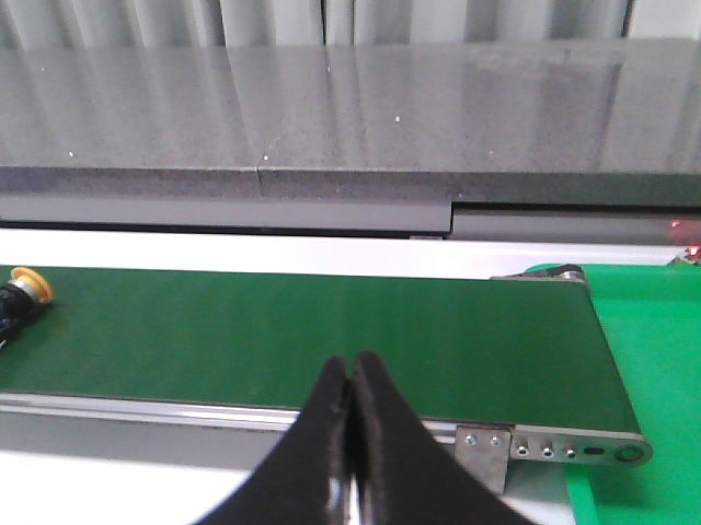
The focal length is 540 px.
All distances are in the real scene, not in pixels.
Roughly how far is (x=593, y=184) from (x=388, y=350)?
12.30 inches

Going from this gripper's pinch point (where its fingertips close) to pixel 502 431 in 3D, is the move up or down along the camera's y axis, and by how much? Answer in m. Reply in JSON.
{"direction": "down", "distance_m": 0.080}

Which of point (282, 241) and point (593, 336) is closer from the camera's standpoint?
point (593, 336)

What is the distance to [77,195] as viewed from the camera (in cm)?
66.5

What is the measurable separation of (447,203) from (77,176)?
1.426 ft

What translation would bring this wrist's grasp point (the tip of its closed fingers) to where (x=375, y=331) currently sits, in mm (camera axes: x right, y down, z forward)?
(18, 31, 294)

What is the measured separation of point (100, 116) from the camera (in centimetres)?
76.7

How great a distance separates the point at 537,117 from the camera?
69.5 cm

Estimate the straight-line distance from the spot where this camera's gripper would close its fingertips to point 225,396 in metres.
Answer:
0.272

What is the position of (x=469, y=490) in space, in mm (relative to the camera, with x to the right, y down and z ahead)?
(15, 30, 67)

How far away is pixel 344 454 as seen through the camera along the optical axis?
0.079 m

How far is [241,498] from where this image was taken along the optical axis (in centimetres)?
6.6

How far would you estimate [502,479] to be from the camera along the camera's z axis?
14.12 inches

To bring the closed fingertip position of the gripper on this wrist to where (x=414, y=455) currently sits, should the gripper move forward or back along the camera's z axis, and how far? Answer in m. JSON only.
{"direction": "back", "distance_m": 0.041}

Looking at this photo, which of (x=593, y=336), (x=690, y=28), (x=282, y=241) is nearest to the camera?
(x=593, y=336)

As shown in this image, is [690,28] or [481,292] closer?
[481,292]

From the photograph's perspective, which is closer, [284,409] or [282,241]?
[284,409]

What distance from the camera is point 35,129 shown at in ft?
2.408

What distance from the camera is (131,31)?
1.209 meters

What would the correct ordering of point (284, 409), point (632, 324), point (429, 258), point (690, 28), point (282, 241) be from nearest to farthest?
point (284, 409), point (632, 324), point (429, 258), point (282, 241), point (690, 28)

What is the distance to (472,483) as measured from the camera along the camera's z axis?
69mm

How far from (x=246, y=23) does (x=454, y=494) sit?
4.130 ft

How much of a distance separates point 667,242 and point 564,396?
34.9cm

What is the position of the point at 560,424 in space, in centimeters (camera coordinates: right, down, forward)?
(13.0, 10.7, 33.2)

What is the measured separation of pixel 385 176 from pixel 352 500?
512 millimetres

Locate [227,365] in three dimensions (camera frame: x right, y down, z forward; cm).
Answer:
(-8.6, 8.4, 38.9)

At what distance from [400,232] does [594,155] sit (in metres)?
0.227
